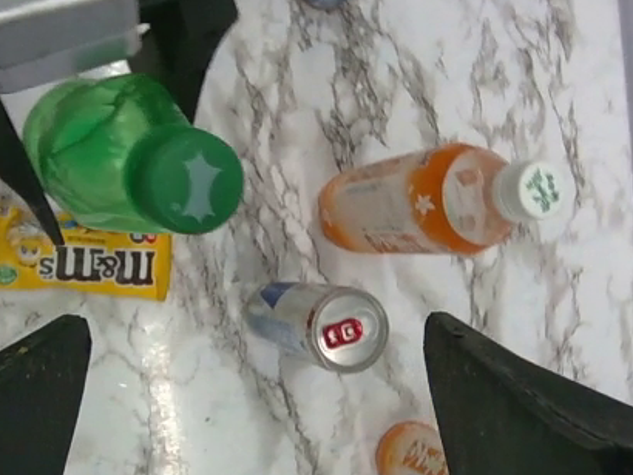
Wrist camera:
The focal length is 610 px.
> Someone who gets it wrong says the white cap at (530, 187) is on which side of the gripper in the camera view, right or left?
(A) right (B) left
B
> If I slice the image with a vertical cut through the gripper, which piece, left or right, would not contain the orange bottle at (454, 198)?
(A) left (B) right
A
> Which way should the wrist shift in the image, right or left, to go from hovering above the orange bottle at (454, 198) to hovering above the green bottle at (111, 145)?
(A) right (B) left
B
> If the white cap at (530, 187) were pushed sideways toward the image's nearest edge, would it go left or right?
(A) left (B) right
B
> If the camera image were accidentally flipped horizontally once, which side of the gripper would the green bottle at (111, 145) be on, right or left?
(A) right (B) left
A
> With fake shallow focus locked on the nearest part of the scene, which of the orange bottle at (454, 198) or the green bottle at (111, 145) would look softer?
(A) the orange bottle (B) the green bottle
A
